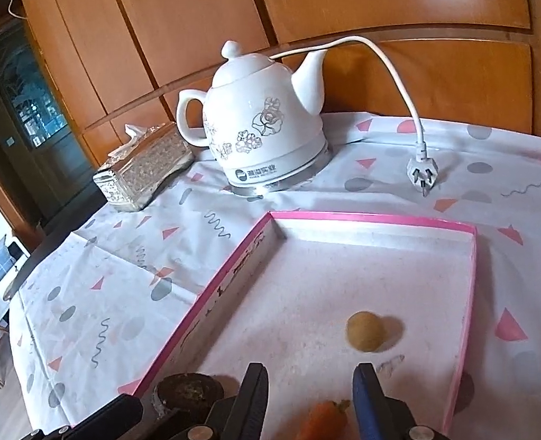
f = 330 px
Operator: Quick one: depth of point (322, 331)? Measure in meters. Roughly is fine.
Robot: 0.21
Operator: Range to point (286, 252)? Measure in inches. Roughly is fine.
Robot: 12
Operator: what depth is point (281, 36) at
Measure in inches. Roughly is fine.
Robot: 18
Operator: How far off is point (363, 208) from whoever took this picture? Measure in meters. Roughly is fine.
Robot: 0.29
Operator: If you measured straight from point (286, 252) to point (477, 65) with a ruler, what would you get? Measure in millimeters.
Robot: 325
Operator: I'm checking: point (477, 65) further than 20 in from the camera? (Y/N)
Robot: N
